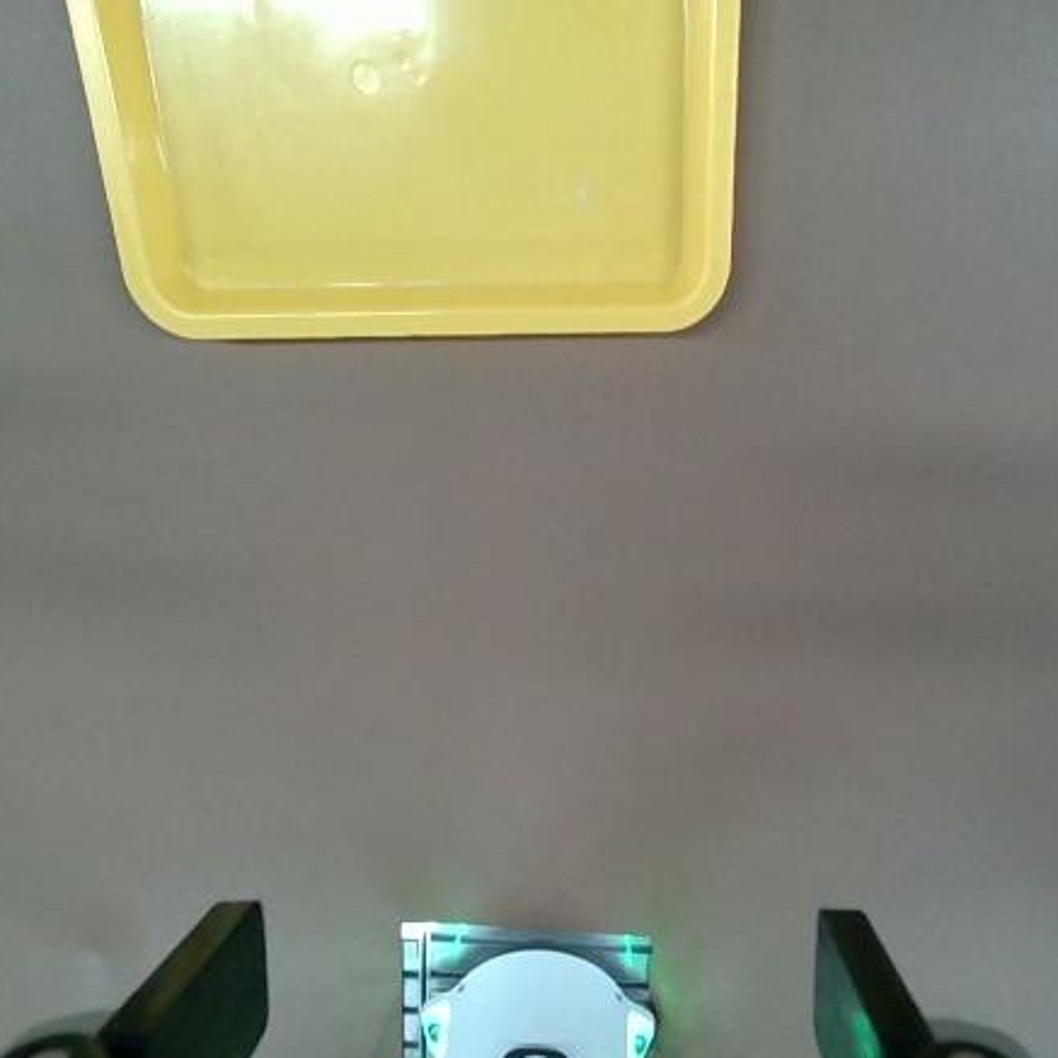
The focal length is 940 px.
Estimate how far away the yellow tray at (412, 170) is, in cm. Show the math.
Actual size ≈ 33.5 cm
Opposite edges: (102, 170), (734, 170)
Size in the image = 734 − 102 = 632 px
Distance from the camera = focal length × actual size / size in the image = 940 × 33.5 / 632 = 49.8 cm
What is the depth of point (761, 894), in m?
0.722
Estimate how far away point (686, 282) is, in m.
0.527
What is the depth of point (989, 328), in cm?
55.4
